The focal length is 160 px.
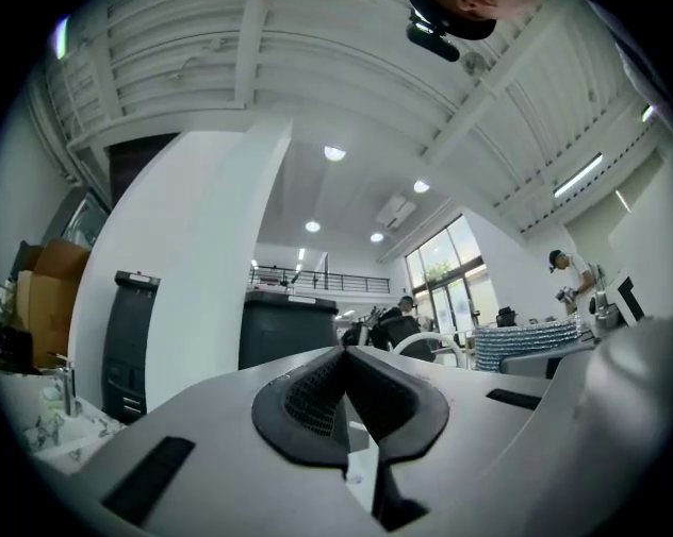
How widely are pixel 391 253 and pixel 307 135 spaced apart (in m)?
5.85

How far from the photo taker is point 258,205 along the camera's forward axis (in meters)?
0.65

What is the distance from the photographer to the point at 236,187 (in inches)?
20.95

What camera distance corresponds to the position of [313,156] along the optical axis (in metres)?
3.61

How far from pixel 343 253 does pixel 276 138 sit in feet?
18.40

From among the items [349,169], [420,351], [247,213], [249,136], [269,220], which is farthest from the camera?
[269,220]

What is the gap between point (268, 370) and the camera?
0.07 meters

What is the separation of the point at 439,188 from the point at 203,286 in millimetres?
2239

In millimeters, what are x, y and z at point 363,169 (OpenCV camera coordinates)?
(720, -2668, 3900)

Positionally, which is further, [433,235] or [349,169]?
[433,235]

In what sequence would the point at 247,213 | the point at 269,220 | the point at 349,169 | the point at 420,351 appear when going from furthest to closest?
the point at 269,220 > the point at 349,169 > the point at 420,351 > the point at 247,213

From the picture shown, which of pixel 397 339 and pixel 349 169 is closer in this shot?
pixel 397 339

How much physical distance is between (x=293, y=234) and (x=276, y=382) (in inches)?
232.59

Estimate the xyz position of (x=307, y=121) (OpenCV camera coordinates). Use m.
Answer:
(-0.246, -1.209, 1.044)

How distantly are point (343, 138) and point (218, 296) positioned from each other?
1476 mm

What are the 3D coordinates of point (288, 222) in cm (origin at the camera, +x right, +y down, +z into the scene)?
(-171.5, -162.1, 547.1)

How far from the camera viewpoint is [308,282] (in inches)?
232.34

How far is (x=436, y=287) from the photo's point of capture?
500.3 centimetres

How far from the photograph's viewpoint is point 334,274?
20.237ft

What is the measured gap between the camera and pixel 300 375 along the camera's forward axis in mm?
68

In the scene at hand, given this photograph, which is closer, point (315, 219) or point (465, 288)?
point (465, 288)

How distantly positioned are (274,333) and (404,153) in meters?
1.85

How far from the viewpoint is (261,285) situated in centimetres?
525.5
